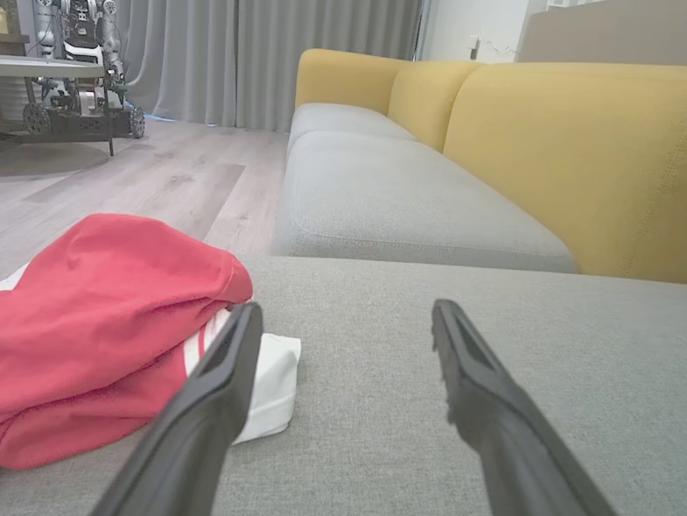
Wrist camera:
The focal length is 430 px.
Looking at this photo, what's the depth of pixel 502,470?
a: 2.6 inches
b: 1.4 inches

a: 2.6 inches

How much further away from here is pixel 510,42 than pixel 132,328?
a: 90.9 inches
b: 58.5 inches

b: 58.5 inches

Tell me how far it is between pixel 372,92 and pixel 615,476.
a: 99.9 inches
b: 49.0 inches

a: 99.9 inches

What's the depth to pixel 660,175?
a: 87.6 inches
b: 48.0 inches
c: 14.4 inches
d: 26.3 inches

d: 26.3 inches

